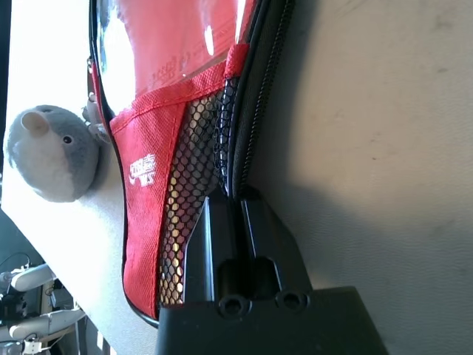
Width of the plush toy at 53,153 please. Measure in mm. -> 86 millimeters
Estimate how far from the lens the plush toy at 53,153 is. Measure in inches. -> 9.8 inches
